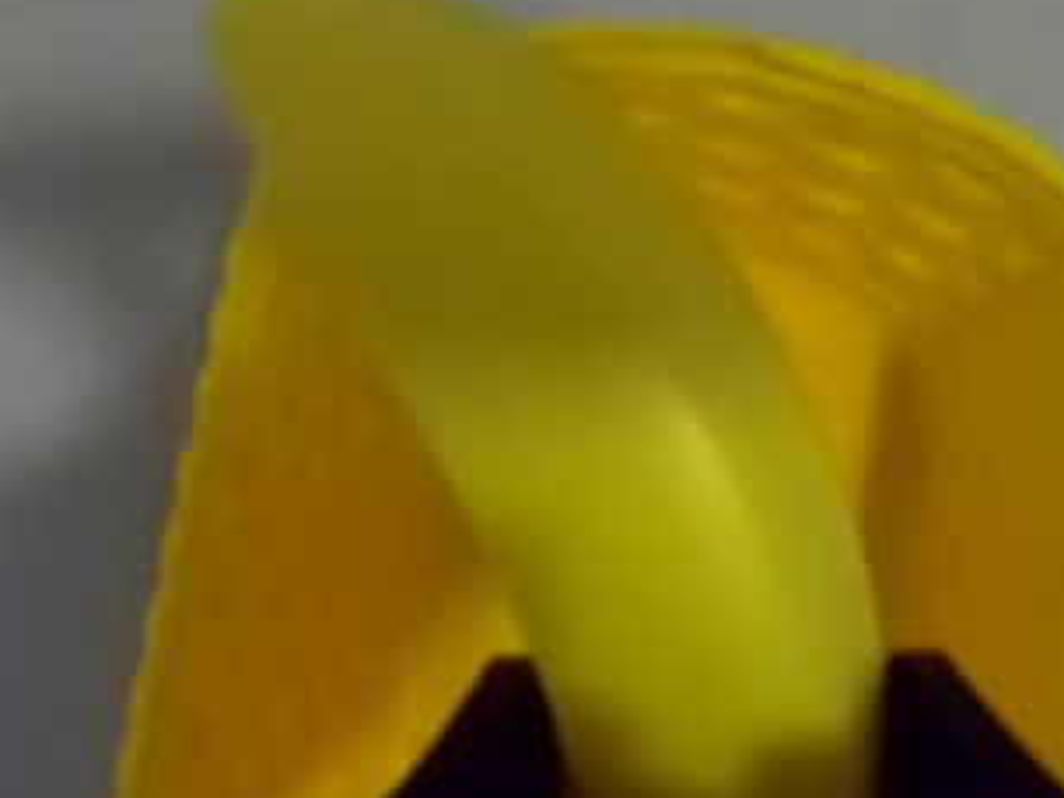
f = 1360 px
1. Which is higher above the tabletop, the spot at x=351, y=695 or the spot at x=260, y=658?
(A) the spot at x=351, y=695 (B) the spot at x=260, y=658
B
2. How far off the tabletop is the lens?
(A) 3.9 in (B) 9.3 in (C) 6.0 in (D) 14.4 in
D
